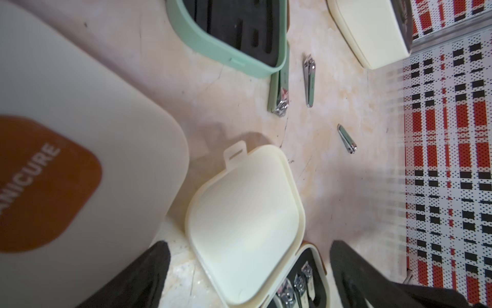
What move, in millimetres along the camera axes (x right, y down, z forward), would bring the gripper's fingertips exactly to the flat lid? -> [-2, -1, 54]
